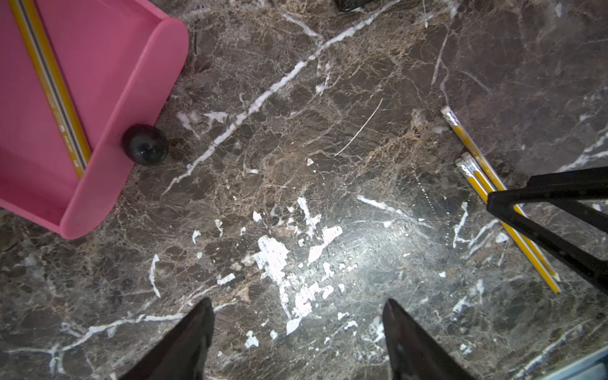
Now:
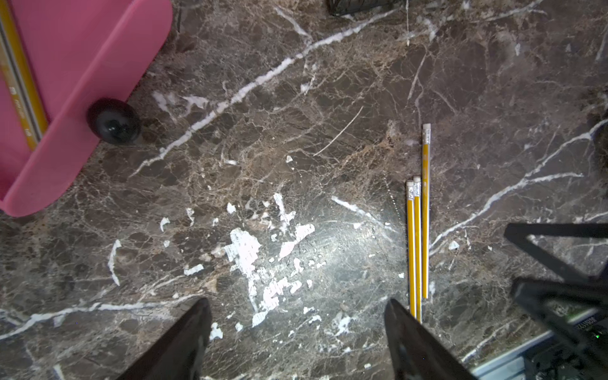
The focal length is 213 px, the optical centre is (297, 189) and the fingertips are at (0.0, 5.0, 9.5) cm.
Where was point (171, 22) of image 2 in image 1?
[188, 45]
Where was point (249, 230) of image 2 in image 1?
[276, 237]
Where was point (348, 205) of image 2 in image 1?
[375, 203]
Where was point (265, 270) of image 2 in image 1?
[295, 276]
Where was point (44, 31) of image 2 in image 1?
[84, 72]
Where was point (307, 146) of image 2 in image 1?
[327, 146]
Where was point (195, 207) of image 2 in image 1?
[223, 218]
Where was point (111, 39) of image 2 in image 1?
[138, 70]
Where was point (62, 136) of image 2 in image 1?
[103, 162]
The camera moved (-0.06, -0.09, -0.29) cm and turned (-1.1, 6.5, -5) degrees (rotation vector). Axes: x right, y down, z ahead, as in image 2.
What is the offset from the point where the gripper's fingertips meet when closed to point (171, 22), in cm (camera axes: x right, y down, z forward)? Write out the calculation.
Match in image 1: (188, 45)
Lens distortion: small
Without the rotation = (188, 45) rotated by (1.1, -6.5, 5) degrees = (168, 18)
Disparity in y = 18 - 22 = -4 px, too small to triangulate
Depth ≈ 16.7 cm
Right of the camera ≈ -9.8 cm
Down from the camera ≈ -12.4 cm
From the fingertips = (right, down, depth) - fingertips = (-9.8, -12.4, 16.7) - (0.0, 5.0, 9.5) = (-9.8, -17.4, 7.2) cm
If I closed now, would that point be between the fingertips? no
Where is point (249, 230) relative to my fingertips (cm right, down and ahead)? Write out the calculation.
Match in image 1: (276, 237)
Lens distortion: small
Without the rotation = (276, 237) rotated by (1.1, -6.5, 5) degrees = (247, 230)
Disparity in x = 247 - 249 = -2 px, too small to triangulate
Depth ≈ 21.3 cm
Right of the camera ≈ -4.7 cm
Down from the camera ≈ 3.8 cm
From the fingertips = (right, down, depth) - fingertips = (-4.7, 3.8, 21.3) - (0.0, 5.0, 9.5) = (-4.7, -1.2, 11.8) cm
If I closed now, would that point be between the fingertips? no
